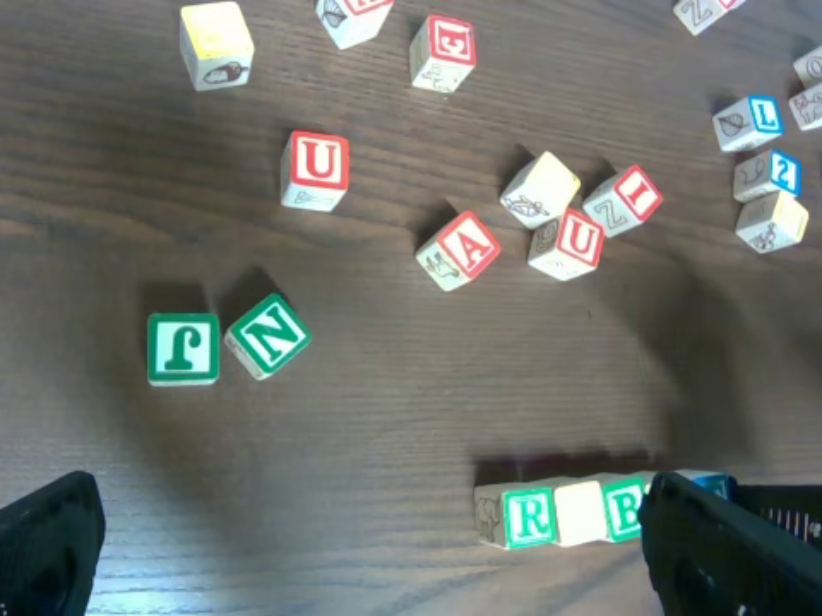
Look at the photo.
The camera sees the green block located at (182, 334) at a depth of 0.249 meters.
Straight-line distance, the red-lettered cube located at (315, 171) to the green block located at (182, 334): 0.106 meters.
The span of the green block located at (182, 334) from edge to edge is 0.030 meters.
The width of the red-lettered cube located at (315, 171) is 0.034 meters.
